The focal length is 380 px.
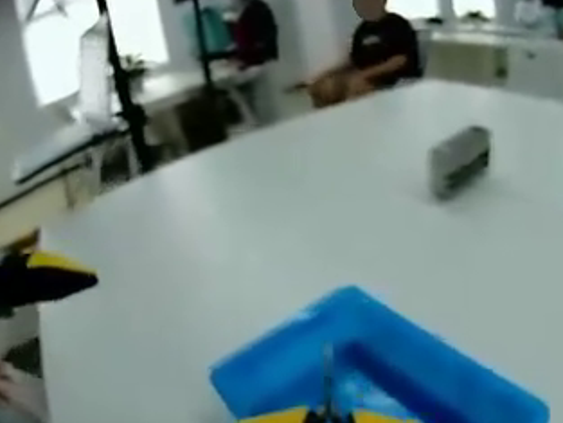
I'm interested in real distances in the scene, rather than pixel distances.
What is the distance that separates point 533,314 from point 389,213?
0.22 m

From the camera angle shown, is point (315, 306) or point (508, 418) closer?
point (508, 418)

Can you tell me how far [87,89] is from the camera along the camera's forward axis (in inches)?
33.59

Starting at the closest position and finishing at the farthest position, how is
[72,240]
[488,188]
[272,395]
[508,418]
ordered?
1. [508,418]
2. [272,395]
3. [488,188]
4. [72,240]

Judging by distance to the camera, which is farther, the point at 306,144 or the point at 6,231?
the point at 6,231

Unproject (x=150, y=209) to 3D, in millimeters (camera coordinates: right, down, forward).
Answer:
(-213, -4, 594)

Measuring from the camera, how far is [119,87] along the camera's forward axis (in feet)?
2.84

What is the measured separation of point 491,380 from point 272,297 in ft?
0.72

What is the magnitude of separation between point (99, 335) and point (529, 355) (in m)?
0.39

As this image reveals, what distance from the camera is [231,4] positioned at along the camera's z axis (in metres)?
2.08

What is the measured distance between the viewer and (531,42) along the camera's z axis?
1877 millimetres

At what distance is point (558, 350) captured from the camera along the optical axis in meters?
0.22

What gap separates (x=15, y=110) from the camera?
3153mm

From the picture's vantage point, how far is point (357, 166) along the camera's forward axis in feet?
1.93

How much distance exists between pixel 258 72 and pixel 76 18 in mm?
2461

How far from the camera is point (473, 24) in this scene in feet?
13.33

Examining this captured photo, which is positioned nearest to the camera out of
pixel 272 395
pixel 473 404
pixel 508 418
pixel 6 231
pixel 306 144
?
pixel 508 418

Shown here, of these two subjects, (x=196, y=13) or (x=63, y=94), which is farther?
(x=63, y=94)

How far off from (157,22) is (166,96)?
227.0 centimetres

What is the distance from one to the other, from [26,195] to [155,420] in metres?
4.22

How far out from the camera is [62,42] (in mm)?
3175

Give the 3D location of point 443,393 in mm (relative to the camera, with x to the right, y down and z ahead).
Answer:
(101, 116, 208)

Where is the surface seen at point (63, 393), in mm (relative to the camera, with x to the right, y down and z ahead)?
(-206, 163, 283)
